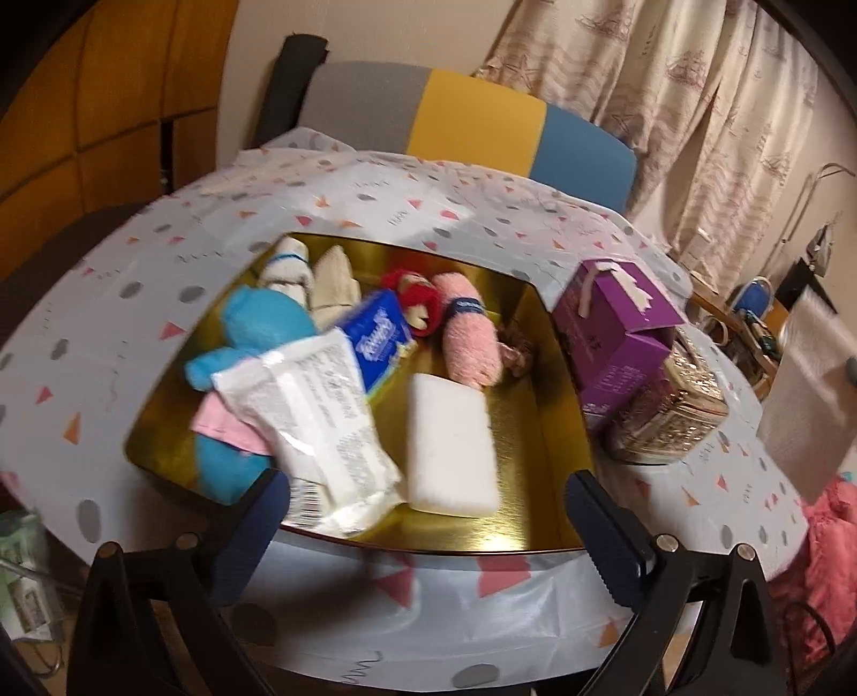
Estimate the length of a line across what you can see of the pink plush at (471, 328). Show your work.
Physical size: about 4.3 cm
Edge pixels: (443, 334), (493, 325)
Size in pixels = sqrt((493 - 443)^2 + (334 - 325)^2) = 51 px
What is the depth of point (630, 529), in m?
0.070
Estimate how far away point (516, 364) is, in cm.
28.4
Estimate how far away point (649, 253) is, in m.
0.781
